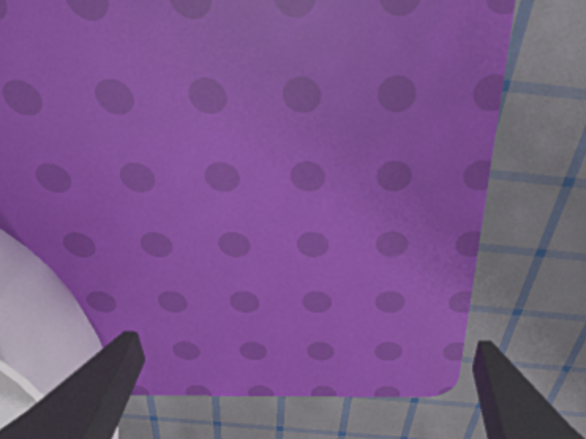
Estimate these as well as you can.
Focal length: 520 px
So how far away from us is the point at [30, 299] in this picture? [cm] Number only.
14.7
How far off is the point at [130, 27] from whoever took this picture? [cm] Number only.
14.6
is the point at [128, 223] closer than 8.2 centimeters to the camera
no
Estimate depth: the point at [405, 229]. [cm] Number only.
17.5
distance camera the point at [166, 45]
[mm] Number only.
147
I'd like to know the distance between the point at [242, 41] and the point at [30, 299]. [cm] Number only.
9.0
